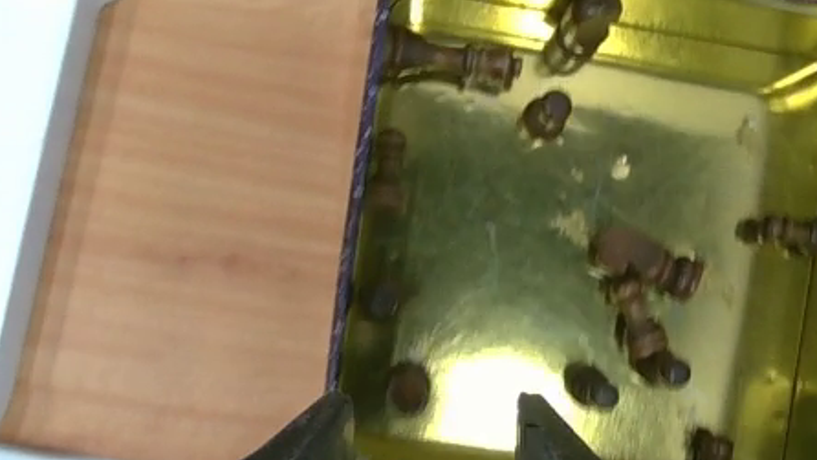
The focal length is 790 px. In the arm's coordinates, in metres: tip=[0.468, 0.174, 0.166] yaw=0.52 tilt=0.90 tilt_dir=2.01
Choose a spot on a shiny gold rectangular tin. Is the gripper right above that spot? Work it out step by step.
Shiny gold rectangular tin: at (742, 94)
Spot straight below the gripper: (411, 374)
Gap right in the image ≈ 0.121 m
Gap up in the image ≈ 0.103 m
Image right, in the arm's axes = (cos(yaw), sin(yaw)) = (cos(0.52), sin(0.52)) = (0.868, 0.497)
Image up, in the arm's axes = (-sin(yaw), cos(yaw)) = (-0.497, 0.868)
Move = gap right × image right + gap up × image up = 0.121 × (0.868, 0.497) + 0.103 × (-0.497, 0.868) = (0.054, 0.150) m
Target = tip + move = (0.468, 0.174) + (0.054, 0.150) = (0.522, 0.324) m
Length of the move = √(0.054² + 0.150²) = 0.159 m
Lined up (within 0.02 m)? 0.159 ≥ 0.02, so no
